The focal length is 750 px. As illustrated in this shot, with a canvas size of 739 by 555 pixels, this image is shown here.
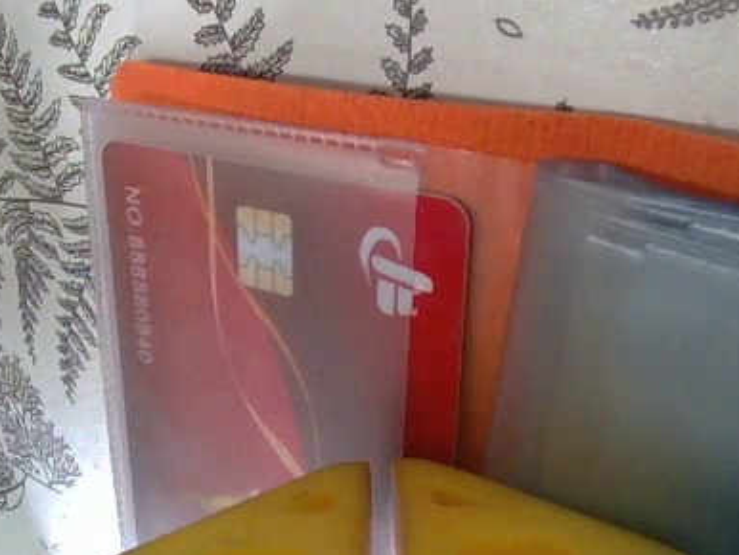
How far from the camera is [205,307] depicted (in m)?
0.105

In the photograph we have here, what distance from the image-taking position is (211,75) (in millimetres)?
101

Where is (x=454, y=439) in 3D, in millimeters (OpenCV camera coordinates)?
(10, 19, 91)

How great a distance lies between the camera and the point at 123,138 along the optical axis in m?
0.103

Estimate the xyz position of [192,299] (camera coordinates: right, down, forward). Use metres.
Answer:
(-0.025, 0.003, 0.106)

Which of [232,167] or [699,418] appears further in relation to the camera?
[232,167]

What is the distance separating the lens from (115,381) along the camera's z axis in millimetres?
125

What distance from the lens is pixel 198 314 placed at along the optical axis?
10.6 centimetres

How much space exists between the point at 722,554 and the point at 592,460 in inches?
0.58

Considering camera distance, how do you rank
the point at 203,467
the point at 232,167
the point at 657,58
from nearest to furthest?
1. the point at 657,58
2. the point at 232,167
3. the point at 203,467

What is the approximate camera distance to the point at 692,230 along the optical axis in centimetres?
6.7

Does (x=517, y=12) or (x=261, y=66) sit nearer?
(x=517, y=12)

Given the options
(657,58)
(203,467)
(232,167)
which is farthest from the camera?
(203,467)

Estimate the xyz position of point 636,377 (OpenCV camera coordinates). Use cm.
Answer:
(2.6, 1.0, 7.5)

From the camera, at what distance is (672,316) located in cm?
7.1

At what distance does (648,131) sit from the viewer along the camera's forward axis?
0.071 meters

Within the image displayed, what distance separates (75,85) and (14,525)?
0.117 meters

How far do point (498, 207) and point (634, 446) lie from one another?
0.028 metres

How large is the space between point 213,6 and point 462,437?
0.065 meters

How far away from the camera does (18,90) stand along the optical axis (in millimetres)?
132

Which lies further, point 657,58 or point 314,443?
point 314,443

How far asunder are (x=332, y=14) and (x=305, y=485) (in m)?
0.055

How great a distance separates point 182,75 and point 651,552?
0.268 feet
